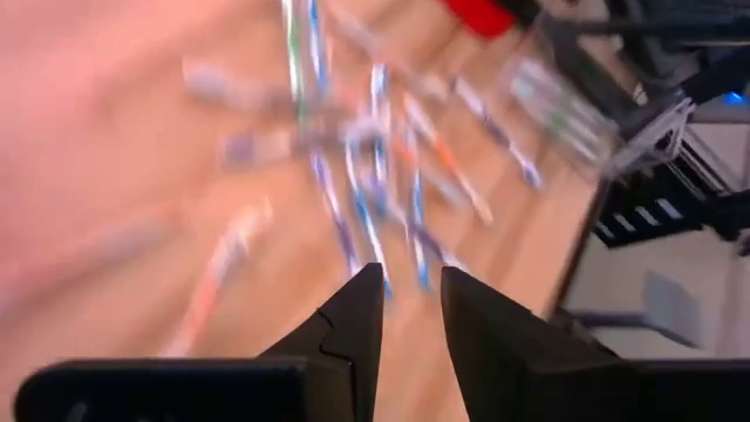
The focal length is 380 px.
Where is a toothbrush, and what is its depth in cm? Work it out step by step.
Pixel: (417, 116)
Endpoints: (404, 98), (492, 220)
Size in pixels = sqrt((492 - 404)**2 + (220 - 98)**2) = 150 px
True size ~ 18.5 cm
Distance from the camera = focal length * true size / size in pixels = 380 * 18.5 / 150 = 46.9 cm
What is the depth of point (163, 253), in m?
0.306
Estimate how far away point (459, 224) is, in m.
0.440
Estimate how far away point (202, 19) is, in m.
0.386
